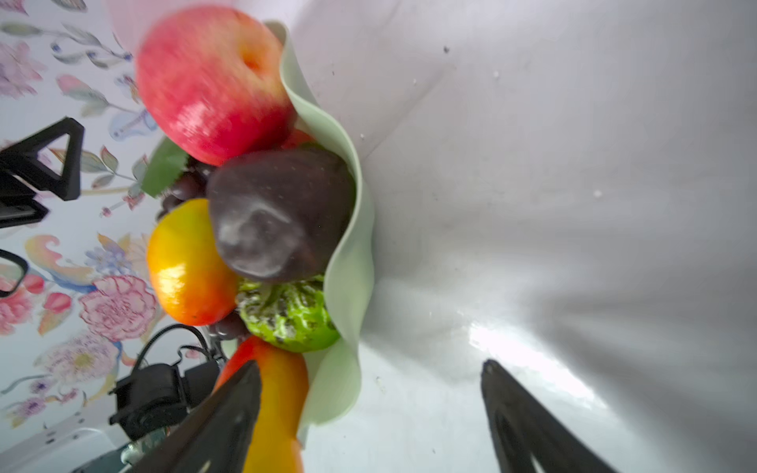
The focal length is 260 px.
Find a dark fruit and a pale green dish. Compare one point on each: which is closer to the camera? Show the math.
Dark fruit: pixel (280, 194), depth ≈ 9.0 cm
Pale green dish: pixel (335, 393), depth ≈ 11.2 cm
Depths: 9.0 < 11.2
Answer: dark fruit
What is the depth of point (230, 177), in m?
0.093
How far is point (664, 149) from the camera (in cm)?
7.6
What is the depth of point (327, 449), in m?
0.241
